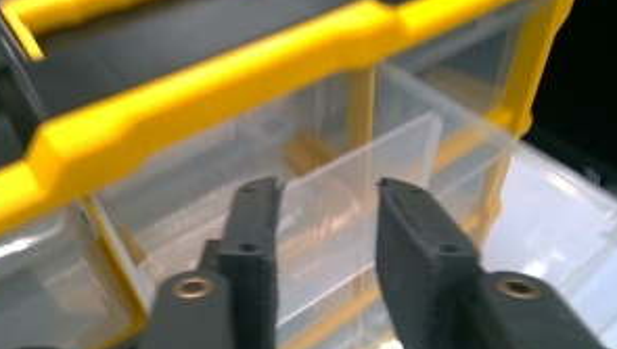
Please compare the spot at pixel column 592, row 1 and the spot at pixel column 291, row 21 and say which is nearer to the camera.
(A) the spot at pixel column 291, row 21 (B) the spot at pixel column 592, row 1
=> A
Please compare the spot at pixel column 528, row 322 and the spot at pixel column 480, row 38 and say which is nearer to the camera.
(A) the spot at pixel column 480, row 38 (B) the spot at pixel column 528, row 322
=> B
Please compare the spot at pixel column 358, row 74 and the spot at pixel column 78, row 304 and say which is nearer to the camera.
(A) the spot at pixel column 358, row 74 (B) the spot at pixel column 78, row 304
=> B
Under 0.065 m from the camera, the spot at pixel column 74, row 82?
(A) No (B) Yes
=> A
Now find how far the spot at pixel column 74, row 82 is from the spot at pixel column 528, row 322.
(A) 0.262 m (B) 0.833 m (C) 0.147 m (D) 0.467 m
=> C
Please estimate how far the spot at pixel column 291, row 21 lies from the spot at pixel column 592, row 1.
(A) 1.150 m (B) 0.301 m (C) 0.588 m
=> C
